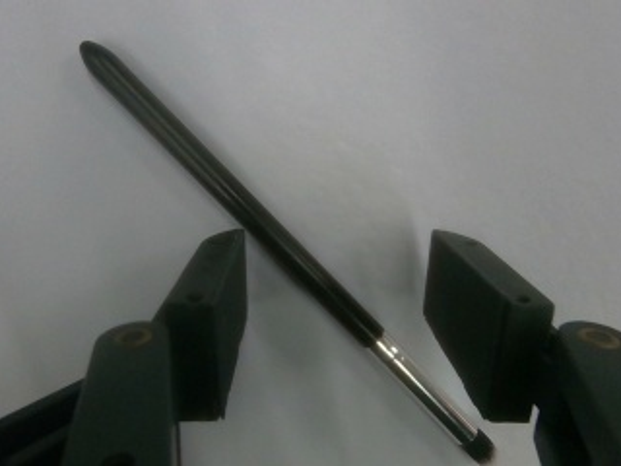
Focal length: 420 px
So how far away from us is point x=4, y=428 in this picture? Relative to the camera, point x=4, y=428 sits at a depth of 5.5 cm.
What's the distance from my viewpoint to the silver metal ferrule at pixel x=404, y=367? Measured from the camera, the silver metal ferrule at pixel x=404, y=367 is 12.6 cm away.
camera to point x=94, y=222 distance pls From where the picture was taken, point x=94, y=222 is about 11.3 cm away.
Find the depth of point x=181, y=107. Along the camera's viewing axis, point x=181, y=107 is 11.1 cm out.
